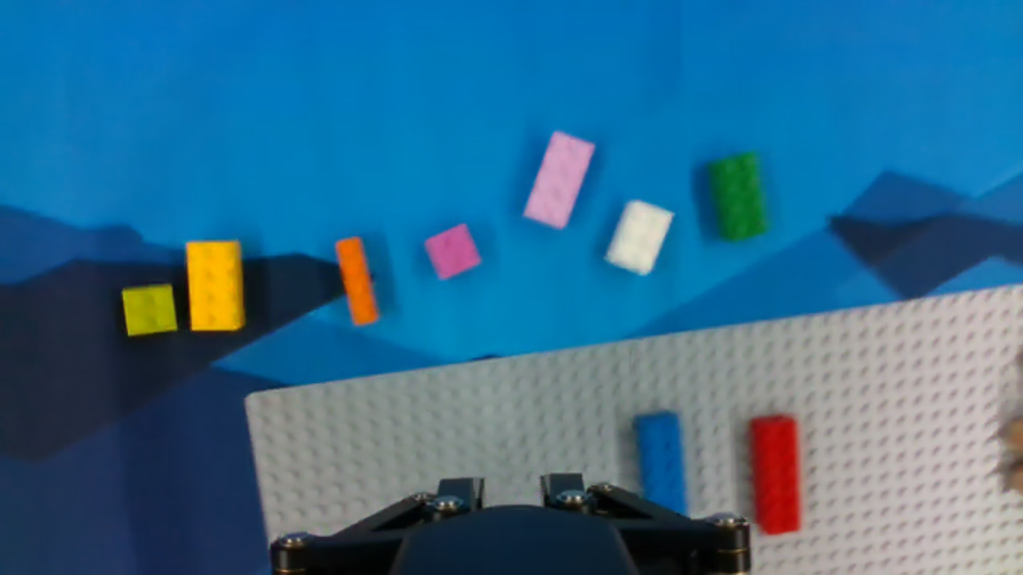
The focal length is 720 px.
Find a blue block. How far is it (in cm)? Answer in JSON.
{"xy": [659, 425], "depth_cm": 29.0}
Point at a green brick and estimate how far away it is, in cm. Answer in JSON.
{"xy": [732, 173], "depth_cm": 27.7}
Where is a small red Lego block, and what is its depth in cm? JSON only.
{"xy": [772, 430], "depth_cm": 29.4}
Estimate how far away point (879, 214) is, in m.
0.30
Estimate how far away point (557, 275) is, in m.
0.29
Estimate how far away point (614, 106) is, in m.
0.28
